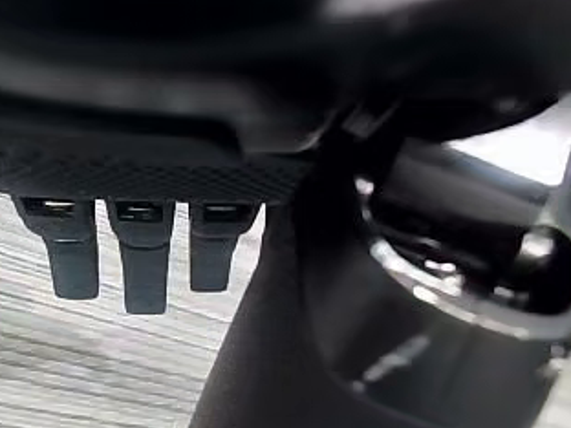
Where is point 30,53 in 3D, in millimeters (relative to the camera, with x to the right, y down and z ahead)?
(-23, -14, 51)

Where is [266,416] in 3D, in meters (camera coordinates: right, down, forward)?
(-0.002, 0.023, 0.060)

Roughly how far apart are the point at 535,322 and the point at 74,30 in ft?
0.162

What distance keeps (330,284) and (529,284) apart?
2.0cm

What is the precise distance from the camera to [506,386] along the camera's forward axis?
55 millimetres

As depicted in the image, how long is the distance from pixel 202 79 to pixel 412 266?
0.087 feet

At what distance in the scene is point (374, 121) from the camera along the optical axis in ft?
0.205

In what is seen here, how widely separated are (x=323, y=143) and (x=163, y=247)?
102 mm

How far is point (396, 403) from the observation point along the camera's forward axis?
5.4 centimetres

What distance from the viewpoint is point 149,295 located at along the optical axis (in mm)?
192

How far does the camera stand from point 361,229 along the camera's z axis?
5.6 cm

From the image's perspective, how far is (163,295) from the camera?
7.68 inches

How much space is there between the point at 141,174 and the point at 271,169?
0.017 m

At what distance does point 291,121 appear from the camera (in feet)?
0.196

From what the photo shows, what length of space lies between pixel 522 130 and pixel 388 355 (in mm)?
29

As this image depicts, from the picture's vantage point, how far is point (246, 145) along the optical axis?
6.3 cm

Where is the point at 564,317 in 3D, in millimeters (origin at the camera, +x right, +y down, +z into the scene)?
(26, 10, 57)

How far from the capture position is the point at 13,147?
6.3 centimetres
